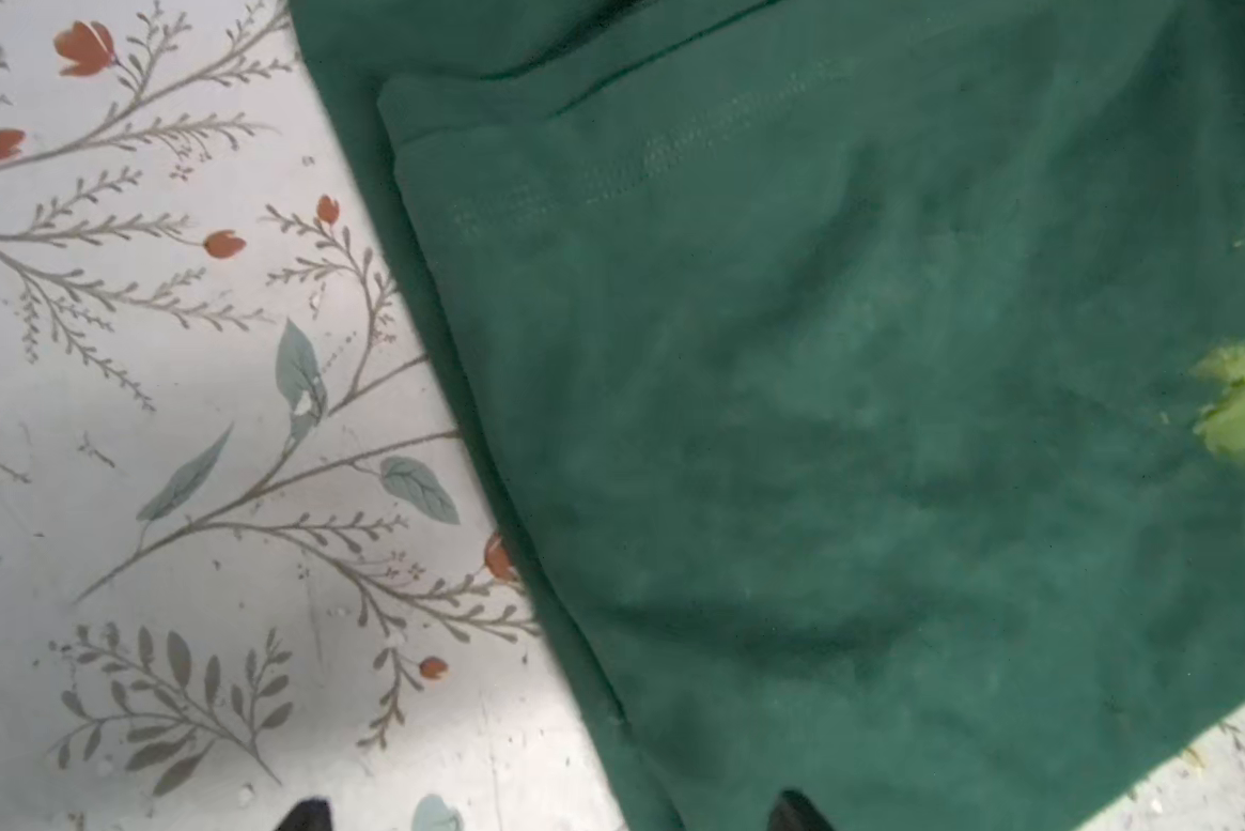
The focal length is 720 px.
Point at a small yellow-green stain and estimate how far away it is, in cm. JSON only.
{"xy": [1236, 413], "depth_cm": 18.7}
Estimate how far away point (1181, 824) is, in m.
0.183
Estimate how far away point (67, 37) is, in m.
0.193
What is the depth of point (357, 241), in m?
0.190
